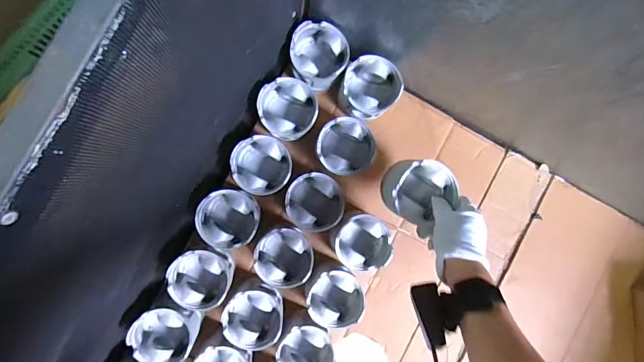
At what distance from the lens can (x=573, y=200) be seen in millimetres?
696

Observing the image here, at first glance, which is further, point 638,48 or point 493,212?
point 493,212

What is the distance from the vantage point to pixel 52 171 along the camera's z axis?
0.215 meters

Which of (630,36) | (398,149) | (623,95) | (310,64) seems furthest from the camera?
(398,149)

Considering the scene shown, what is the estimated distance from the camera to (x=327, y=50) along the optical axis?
59.7 cm

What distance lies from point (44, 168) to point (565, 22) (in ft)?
1.461

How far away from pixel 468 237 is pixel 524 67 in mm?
220

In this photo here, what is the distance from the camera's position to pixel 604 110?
45.0cm

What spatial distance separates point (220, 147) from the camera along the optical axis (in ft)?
1.996

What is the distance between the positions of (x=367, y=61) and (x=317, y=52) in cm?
9.3

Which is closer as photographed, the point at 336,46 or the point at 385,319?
the point at 336,46

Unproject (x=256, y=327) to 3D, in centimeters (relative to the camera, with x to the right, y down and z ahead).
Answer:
(-10.8, 24.0, 60.1)

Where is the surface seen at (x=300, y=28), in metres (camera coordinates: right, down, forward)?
(-0.033, -0.235, 0.564)

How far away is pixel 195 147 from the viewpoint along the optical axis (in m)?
0.499

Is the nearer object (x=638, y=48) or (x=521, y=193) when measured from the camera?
(x=638, y=48)

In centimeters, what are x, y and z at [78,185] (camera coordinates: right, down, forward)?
(-17.4, 0.3, 26.3)

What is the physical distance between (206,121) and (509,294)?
0.617 metres

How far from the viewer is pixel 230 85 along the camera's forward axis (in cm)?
48.8

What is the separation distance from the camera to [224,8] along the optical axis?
12.82 inches

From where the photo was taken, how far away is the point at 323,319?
580 millimetres

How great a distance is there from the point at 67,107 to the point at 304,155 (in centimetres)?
45.9

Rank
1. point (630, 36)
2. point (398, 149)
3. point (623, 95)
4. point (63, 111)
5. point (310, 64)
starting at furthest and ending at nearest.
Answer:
point (398, 149) → point (310, 64) → point (623, 95) → point (630, 36) → point (63, 111)

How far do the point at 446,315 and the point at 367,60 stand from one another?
39.0cm
